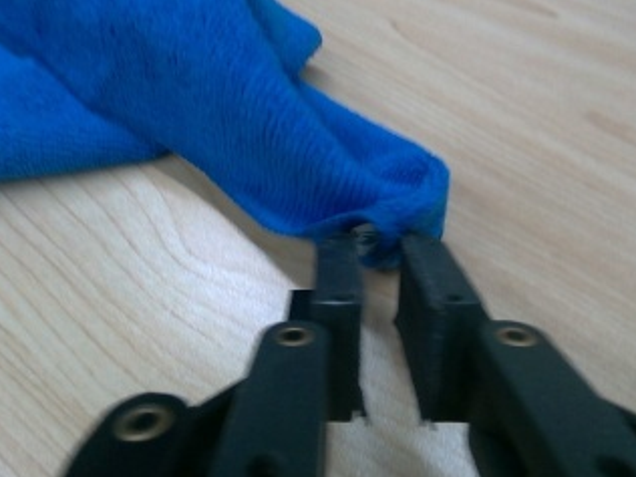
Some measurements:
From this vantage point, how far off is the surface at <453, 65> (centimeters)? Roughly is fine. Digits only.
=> 18
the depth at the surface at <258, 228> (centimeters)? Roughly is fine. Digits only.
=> 13
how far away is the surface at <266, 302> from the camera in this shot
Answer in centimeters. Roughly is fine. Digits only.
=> 13
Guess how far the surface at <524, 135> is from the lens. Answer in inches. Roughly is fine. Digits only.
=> 6
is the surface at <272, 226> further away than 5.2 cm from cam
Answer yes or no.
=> Yes.
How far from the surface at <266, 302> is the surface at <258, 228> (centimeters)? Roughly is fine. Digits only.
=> 2
